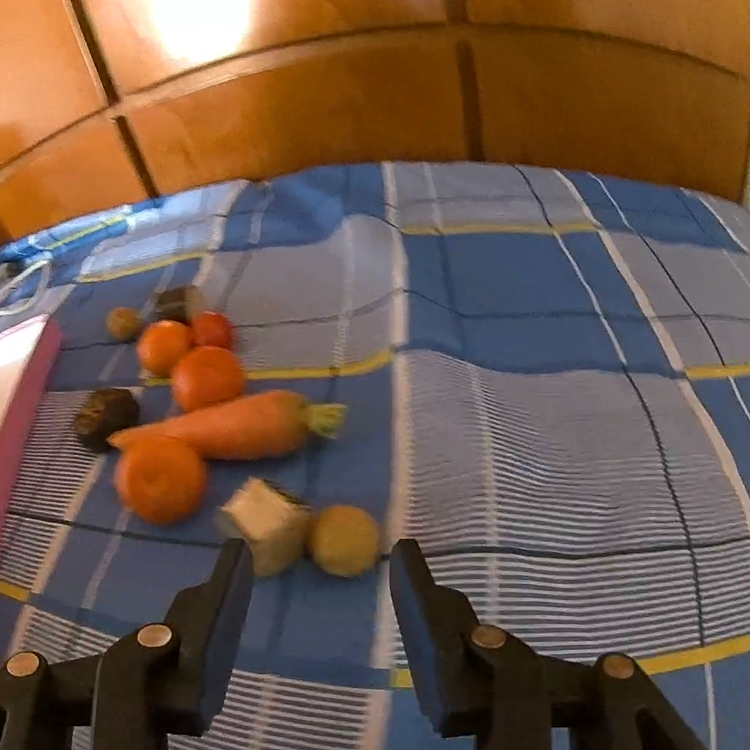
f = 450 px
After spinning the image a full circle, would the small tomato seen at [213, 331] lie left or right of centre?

left

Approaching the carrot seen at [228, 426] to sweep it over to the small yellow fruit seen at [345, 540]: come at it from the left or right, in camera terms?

left

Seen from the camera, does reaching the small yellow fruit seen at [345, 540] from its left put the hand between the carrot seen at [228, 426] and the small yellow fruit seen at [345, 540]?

yes

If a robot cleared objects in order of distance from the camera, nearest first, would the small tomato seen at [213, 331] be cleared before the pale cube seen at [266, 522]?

no

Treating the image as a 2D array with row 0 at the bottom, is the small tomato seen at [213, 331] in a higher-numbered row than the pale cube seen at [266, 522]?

yes

